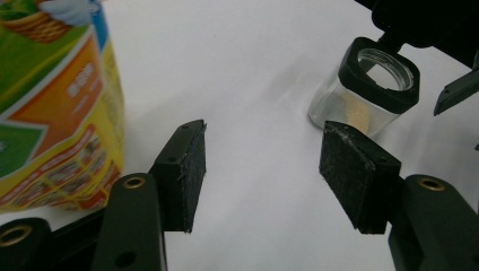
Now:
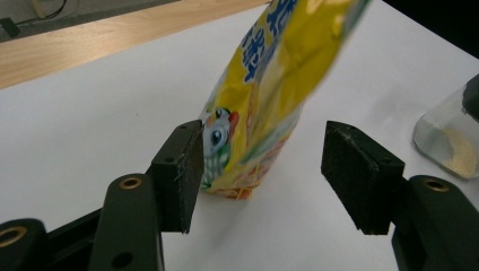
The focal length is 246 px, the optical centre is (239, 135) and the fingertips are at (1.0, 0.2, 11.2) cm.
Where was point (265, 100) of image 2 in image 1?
out of view
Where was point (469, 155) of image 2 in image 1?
[363, 120]
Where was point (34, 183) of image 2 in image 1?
out of view
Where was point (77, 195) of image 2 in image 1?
out of view
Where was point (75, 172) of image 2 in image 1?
out of view
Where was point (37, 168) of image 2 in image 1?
out of view
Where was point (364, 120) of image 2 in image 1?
[259, 98]
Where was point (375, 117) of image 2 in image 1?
[272, 94]
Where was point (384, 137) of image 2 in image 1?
[278, 112]
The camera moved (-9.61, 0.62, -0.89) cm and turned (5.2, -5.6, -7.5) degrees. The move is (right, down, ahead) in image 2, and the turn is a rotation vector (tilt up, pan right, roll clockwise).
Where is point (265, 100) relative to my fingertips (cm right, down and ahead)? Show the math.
Match in image 1: out of view, so can't triangulate
Depth by eye ≈ 11.0 cm
Right of the camera = (x − centre x) × depth / focal length = (265 − 239) × 11.0 / 246 = 1.2 cm
Down from the camera = (y − centre y) × depth / focal length = (100 − 135) × 11.0 / 246 = -1.6 cm
Offset = (right, down, depth) − fingertips = (1.2, -1.6, 11.0) − (1.0, 0.2, 11.2) = (0.2, -1.8, -0.2) cm
Between the fingers? maybe
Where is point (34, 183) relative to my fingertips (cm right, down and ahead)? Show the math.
Match in image 1: out of view, so can't triangulate
Depth by eye ≈ 17.6 cm
Right of the camera ≈ -14.9 cm
Down from the camera ≈ 3.5 cm
Offset = (right, down, depth) − fingertips = (-14.9, 3.5, 17.6) − (1.0, 0.2, 11.2) = (-15.9, 3.3, 6.4) cm
Between the fingers? no
